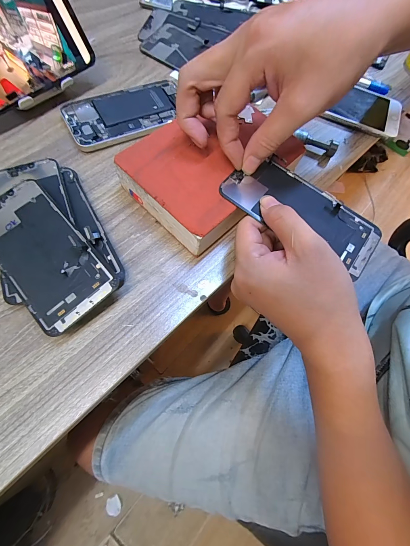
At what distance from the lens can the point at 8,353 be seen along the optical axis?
20.8cm

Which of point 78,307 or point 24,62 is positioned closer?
point 78,307

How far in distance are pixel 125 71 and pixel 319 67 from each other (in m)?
0.282

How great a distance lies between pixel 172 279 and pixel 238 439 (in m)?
0.230

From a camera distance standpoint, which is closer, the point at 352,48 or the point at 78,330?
the point at 352,48

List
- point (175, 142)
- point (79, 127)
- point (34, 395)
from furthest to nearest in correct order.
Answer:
point (79, 127)
point (175, 142)
point (34, 395)

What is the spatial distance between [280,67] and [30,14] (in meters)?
0.264

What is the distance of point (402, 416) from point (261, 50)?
1.092 feet

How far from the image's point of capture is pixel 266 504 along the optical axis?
31.6 cm

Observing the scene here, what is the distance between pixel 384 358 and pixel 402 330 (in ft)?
0.128

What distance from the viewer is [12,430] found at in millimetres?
190

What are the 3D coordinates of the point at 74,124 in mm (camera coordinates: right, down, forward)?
(-145, -165, 295)

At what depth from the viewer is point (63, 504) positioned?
742 mm

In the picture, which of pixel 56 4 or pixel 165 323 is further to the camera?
pixel 56 4

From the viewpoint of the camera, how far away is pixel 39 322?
206mm

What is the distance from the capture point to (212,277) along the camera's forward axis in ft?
0.829

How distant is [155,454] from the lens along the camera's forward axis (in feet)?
1.106

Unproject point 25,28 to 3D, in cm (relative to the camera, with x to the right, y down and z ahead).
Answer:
(-17.8, -24.2, 26.4)

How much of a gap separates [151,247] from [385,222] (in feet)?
4.400

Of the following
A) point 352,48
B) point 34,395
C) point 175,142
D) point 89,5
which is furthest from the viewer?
point 89,5

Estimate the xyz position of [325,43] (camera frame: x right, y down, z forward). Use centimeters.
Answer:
(7.7, -14.7, 17.0)

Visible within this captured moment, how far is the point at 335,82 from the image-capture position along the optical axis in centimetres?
18.1

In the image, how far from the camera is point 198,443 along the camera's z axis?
0.334 m
